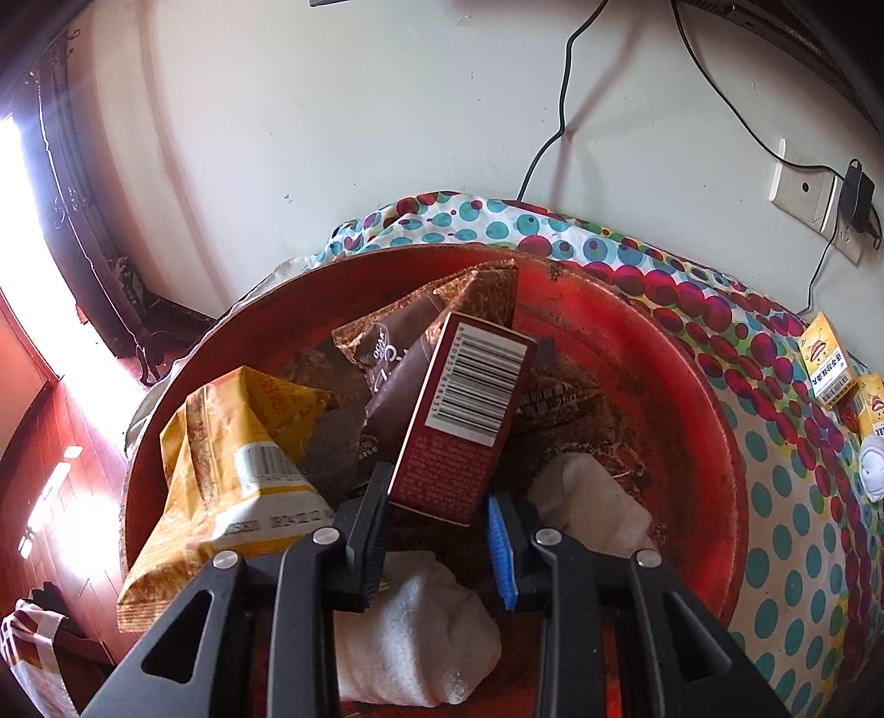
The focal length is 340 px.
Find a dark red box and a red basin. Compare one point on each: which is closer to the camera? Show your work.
Dark red box: at (464, 420), depth ≈ 9.8 cm
Red basin: at (691, 387), depth ≈ 14.7 cm
Compare the depths: 9.8 < 14.7
Answer: dark red box
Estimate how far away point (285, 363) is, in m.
0.222
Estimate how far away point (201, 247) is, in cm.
81.2
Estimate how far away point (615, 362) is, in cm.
20.2
